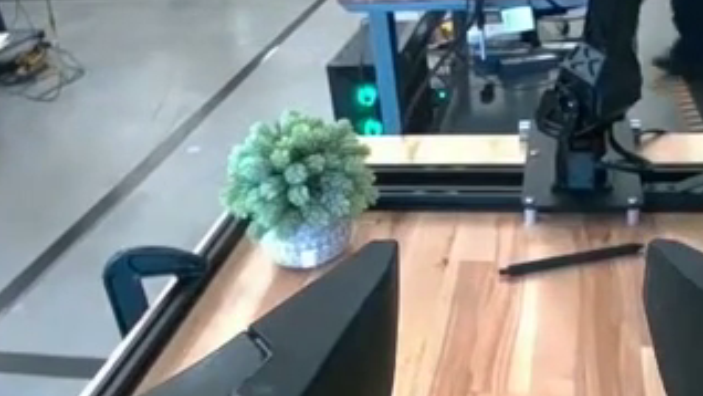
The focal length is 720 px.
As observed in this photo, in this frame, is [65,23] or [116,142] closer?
[116,142]

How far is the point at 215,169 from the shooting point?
2.916m

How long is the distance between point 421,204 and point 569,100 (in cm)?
20.5

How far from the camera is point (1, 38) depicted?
4.302 m

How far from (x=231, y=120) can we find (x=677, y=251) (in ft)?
10.757

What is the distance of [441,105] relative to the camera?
8.904ft

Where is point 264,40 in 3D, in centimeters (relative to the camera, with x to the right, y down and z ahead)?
(-48.7, -91.5, 423.7)

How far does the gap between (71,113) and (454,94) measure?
1.907 metres

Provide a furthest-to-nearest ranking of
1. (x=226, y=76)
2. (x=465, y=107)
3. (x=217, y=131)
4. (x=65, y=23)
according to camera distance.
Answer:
(x=65, y=23) → (x=226, y=76) → (x=217, y=131) → (x=465, y=107)

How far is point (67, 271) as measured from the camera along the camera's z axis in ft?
8.047

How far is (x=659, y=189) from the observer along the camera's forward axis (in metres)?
0.734

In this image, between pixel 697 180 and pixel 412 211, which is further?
pixel 412 211

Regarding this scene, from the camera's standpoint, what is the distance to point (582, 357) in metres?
0.576

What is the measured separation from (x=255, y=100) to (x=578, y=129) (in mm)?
2842

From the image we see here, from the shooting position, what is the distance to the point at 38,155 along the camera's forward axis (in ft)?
10.731

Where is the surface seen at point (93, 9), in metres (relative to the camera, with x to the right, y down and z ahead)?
(-1.761, -1.321, 5.257)

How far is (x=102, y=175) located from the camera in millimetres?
3005

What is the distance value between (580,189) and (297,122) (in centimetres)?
30.5

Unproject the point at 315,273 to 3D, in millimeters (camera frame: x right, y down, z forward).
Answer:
(-33, 74, 736)

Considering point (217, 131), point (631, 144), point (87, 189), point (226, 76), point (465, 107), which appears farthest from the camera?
point (226, 76)

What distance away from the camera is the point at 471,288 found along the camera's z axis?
0.673 metres

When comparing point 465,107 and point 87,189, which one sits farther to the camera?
point 87,189

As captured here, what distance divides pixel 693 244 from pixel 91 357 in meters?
1.752
